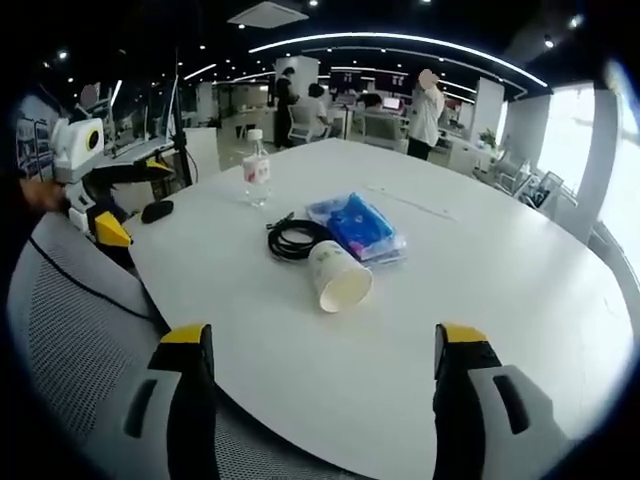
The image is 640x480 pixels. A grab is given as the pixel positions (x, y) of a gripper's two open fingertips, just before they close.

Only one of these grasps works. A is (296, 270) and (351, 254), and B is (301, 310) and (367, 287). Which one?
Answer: A

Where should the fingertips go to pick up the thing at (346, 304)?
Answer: [[311, 291], [373, 279]]

